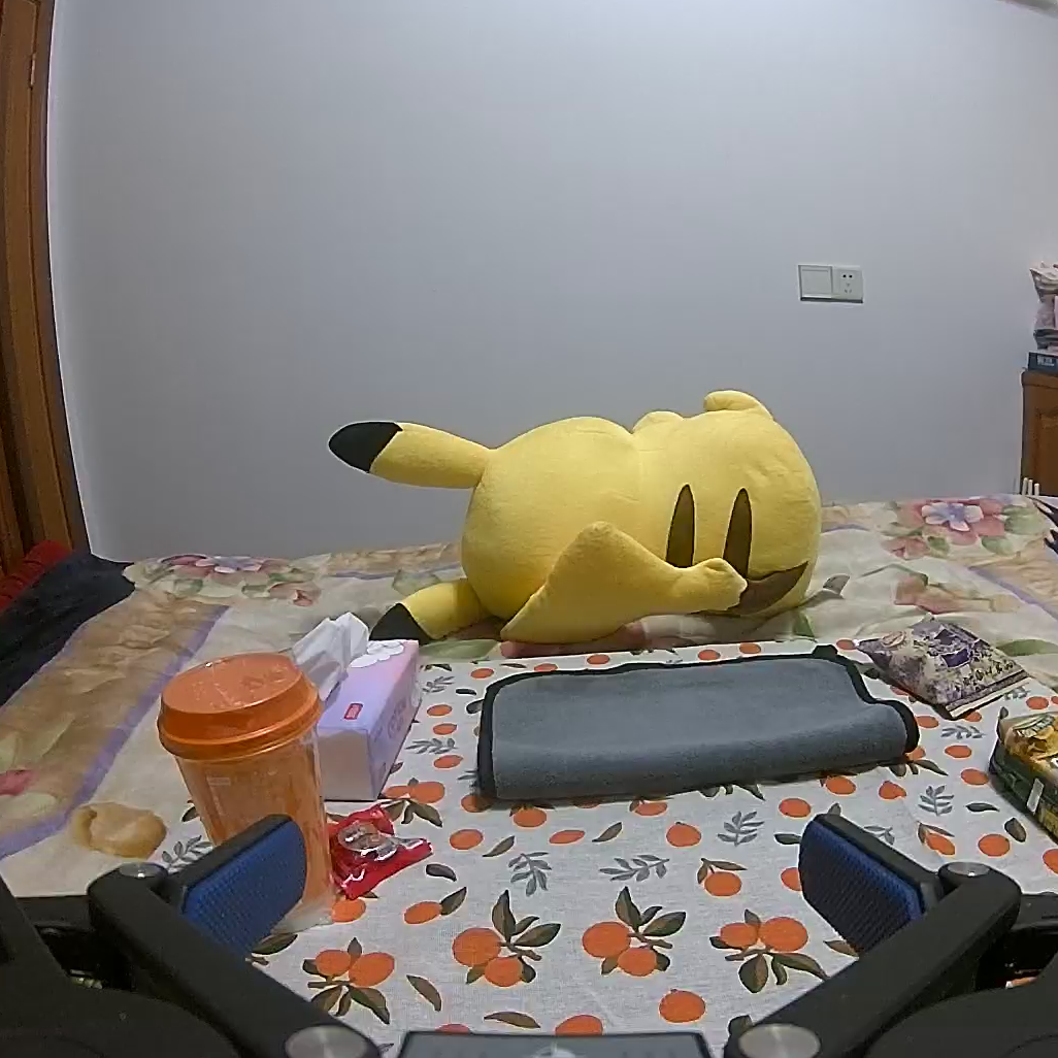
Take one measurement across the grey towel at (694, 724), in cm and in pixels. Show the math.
Real span ≈ 30.6 cm
Edges: (480, 744), (903, 706)
Span in pixels = √((903 - 480)² + (744 - 706)²) = 425 px
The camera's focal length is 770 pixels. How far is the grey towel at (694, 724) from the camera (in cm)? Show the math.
Depth = focal length × real span / span in pixels = 770 × 30.6 / 425 = 55.4 cm
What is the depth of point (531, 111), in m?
1.508
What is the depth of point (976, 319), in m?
1.707
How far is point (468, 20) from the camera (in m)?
1.399
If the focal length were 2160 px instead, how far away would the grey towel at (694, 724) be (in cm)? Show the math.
Depth = focal length × real span / span in pixels = 2160 × 30.6 / 425 = 155.5 cm
